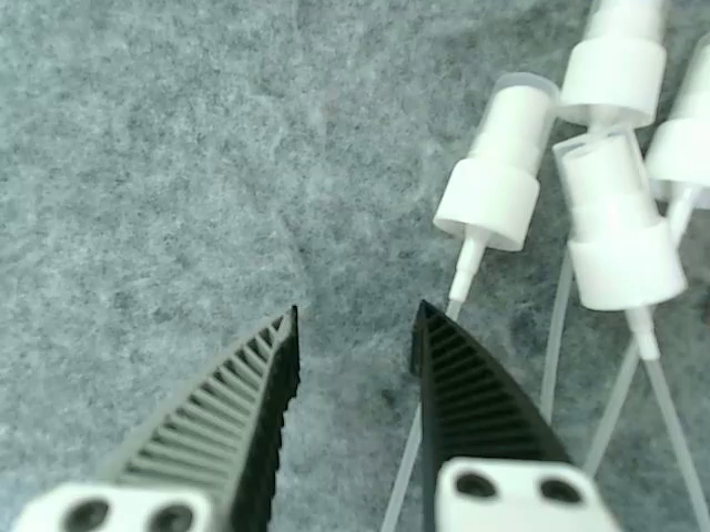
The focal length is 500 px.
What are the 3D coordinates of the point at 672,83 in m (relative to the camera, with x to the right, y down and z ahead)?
(0.083, -0.049, 0.130)

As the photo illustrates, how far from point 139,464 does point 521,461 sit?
6.1 cm

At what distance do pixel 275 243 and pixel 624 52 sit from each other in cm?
9.4

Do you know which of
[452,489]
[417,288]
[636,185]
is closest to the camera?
[452,489]

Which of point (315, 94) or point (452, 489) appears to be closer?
point (452, 489)

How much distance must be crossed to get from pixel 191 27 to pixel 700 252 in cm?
14.5

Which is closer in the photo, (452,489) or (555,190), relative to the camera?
(452,489)

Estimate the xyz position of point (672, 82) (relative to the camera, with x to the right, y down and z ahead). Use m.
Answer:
(0.083, -0.049, 0.130)

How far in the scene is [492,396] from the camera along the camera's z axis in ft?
0.32

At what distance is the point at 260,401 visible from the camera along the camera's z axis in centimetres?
9.3

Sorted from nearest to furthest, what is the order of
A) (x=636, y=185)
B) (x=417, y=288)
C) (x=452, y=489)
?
(x=452, y=489), (x=636, y=185), (x=417, y=288)

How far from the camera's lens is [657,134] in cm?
12.4

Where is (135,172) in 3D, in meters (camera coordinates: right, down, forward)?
(-0.057, -0.026, 0.132)

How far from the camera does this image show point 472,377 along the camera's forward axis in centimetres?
10.2

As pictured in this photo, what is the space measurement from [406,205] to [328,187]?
0.02 meters

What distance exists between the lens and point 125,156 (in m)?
0.13

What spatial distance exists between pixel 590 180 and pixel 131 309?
0.385ft

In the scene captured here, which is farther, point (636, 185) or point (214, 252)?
point (214, 252)

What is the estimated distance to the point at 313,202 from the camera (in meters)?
0.13

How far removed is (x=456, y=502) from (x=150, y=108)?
11.8 cm

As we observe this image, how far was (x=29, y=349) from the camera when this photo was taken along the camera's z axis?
0.13m

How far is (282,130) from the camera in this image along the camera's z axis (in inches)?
5.16

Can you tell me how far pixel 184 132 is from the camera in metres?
0.13
